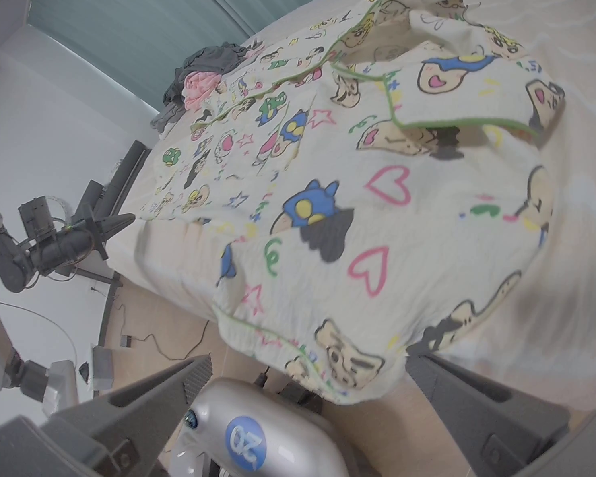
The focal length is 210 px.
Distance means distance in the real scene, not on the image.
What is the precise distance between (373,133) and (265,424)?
0.397m

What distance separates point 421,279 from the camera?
79 mm

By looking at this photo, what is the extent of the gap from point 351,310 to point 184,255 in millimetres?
197

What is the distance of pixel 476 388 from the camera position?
0.044 m

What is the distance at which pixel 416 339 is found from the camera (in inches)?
3.11

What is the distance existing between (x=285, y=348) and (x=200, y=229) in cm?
14.6

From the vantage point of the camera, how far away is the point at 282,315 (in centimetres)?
12.7

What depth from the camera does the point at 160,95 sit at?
5.858 ft

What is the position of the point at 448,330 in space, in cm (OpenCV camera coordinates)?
(6.4, 3.8, 7.1)

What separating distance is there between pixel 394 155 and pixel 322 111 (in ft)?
0.277

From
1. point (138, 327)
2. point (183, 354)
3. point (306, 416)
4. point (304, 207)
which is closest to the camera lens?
point (304, 207)

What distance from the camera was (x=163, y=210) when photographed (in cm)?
29.5

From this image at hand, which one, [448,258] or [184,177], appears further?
[184,177]

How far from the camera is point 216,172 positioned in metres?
0.227

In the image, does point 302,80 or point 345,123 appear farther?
point 302,80

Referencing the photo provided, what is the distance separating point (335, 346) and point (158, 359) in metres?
1.288

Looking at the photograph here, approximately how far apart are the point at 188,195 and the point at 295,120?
165 millimetres

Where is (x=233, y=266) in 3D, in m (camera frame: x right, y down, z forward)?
(-0.044, 0.019, 0.140)

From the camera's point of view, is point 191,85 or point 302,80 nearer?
point 302,80

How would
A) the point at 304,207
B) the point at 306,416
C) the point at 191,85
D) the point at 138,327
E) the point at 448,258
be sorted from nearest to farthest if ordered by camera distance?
the point at 448,258, the point at 304,207, the point at 306,416, the point at 191,85, the point at 138,327

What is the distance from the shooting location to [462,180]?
7.6cm

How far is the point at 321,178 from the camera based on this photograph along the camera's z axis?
124mm

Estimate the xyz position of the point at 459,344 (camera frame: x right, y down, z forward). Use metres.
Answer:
(0.069, 0.044, 0.068)
